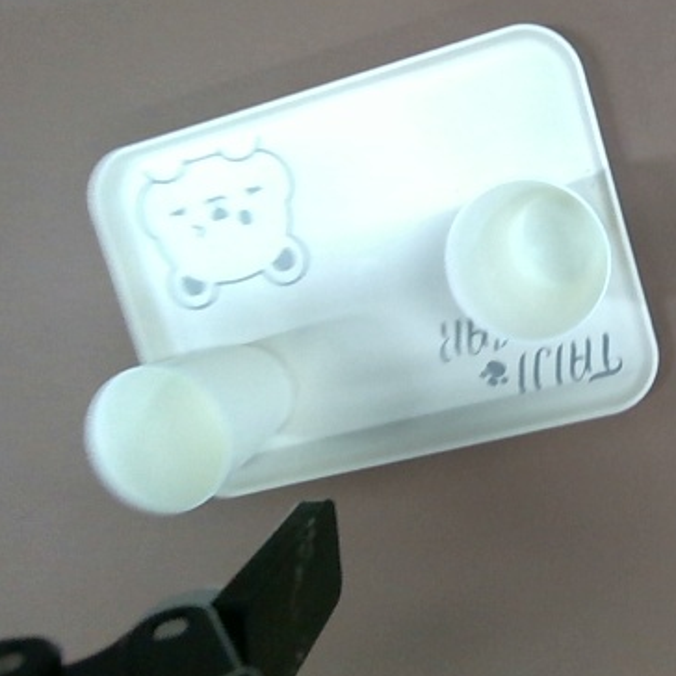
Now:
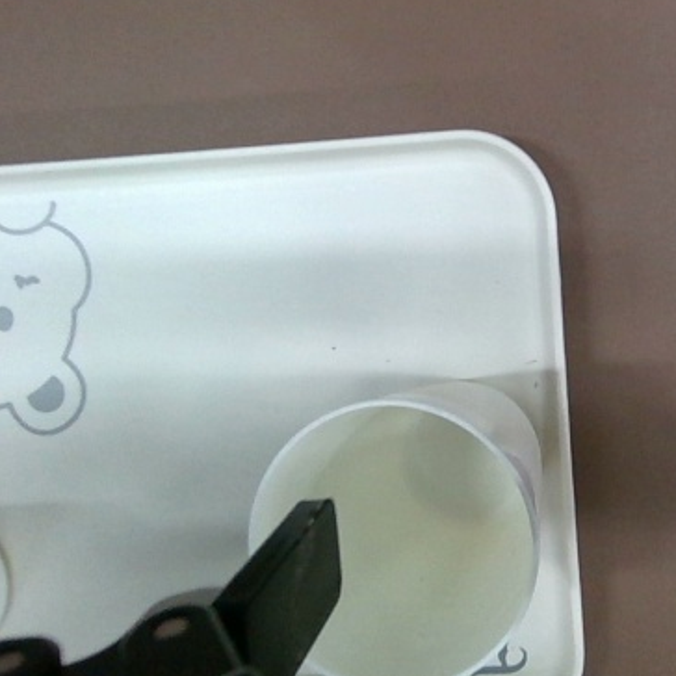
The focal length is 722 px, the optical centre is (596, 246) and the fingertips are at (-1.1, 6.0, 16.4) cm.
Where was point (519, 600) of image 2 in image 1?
[600, 294]
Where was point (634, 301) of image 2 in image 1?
[646, 117]
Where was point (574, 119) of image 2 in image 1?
[583, 3]
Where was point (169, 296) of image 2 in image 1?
[345, 179]
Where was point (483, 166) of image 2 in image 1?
[529, 47]
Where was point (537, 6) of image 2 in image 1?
out of view
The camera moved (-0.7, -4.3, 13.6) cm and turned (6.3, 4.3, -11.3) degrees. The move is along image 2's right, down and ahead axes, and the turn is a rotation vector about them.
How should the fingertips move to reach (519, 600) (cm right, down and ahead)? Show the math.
Same point in image 1: (600, 294)
Lens distortion: small
Without the rotation = (600, 294) rotated by (-6.3, -4.3, 11.3) degrees = (528, 369)
Shift in y = 369 - 600 = -231 px
Pixels from centre = 369 - 246 = 123 px
Depth = (focal length · move down - pixels from centre · move ahead) / shift = (722 · (-4.3) - 123 · 13.6) / (-231) = (-3104.6 - 1672.8) / (-231) = -4777.4 / (-231) = 20.7 cm
Right of the camera = (x - centre x) · depth / focal length = (519 - 596) · 20.7 / 722 = -2.2 cm
Down from the camera = (y - centre y) · depth / focal length = (600 - 246) · 20.7 / 722 = 10.1 cm
From the fingertips = (right, down, depth) - fingertips = (-2.2, 10.1, 20.7) - (-1.1, 6.0, 16.4) = (-1.1, 4.1, 4.3) cm
Between the fingers? no
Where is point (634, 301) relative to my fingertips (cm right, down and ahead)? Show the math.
Same point in image 1: (646, 117)
Lens distortion: small
Without the rotation = (646, 117) rotated by (-6.3, -4.3, 11.3) degrees = (608, 204)
Shift in y = 204 - 301 = -97 px
Pixels from centre = 204 - 246 = -42 px
Depth = (focal length · move down - pixels from centre · move ahead) / shift = (722 · (-4.3) - (-42) · 13.6) / (-97) = (-3104.6 - (-571.2)) / (-97) = -2533.4 / (-97) = 26.1 cm
Right of the camera = (x - centre x) · depth / focal length = (634 - 596) · 26.1 / 722 = 1.4 cm
Down from the camera = (y - centre y) · depth / focal length = (301 - 246) · 26.1 / 722 = 2.0 cm
From the fingertips = (right, down, depth) - fingertips = (1.4, 2.0, 26.1) - (-1.1, 6.0, 16.4) = (2.5, -4.0, 9.7) cm
Between the fingers? no
